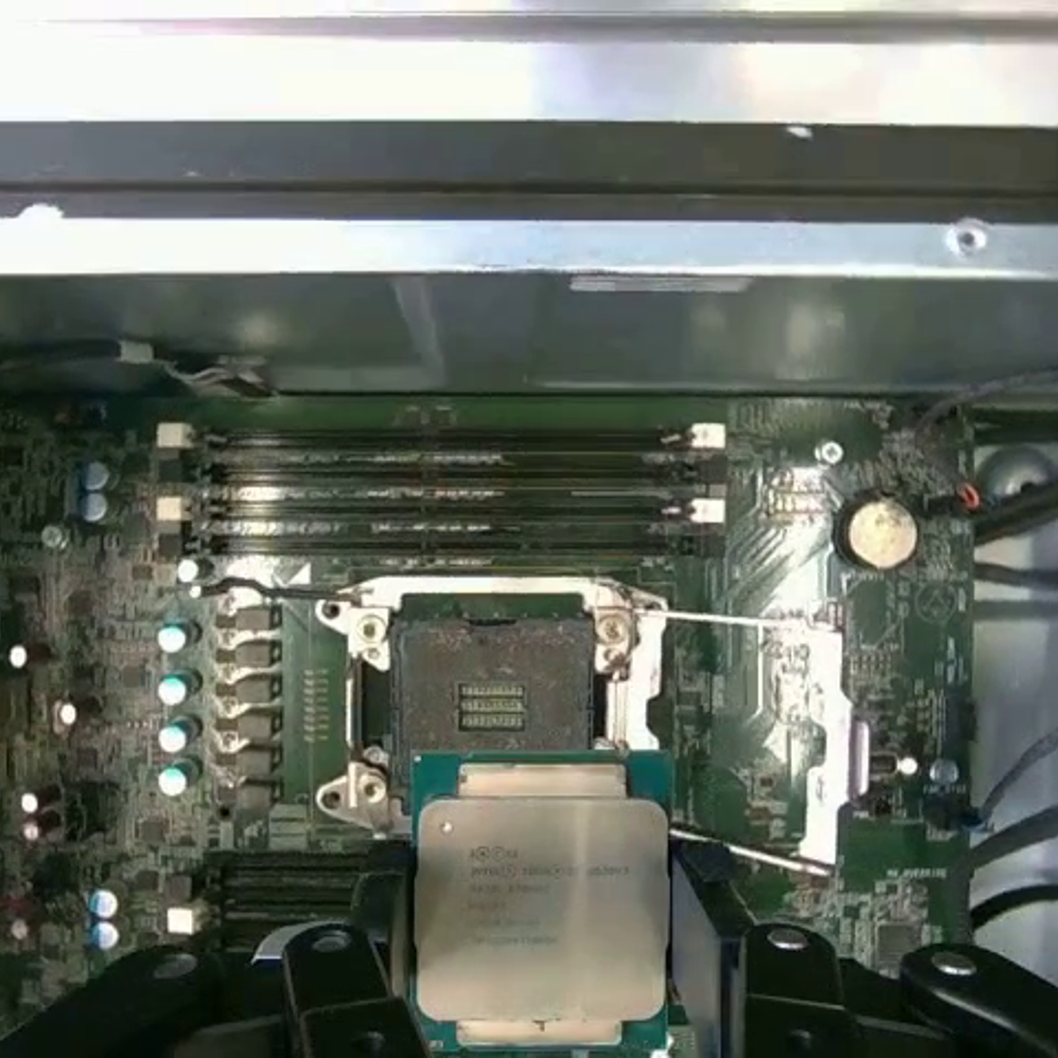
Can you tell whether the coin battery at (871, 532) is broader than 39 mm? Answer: No
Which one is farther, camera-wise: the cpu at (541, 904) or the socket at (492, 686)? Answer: The socket
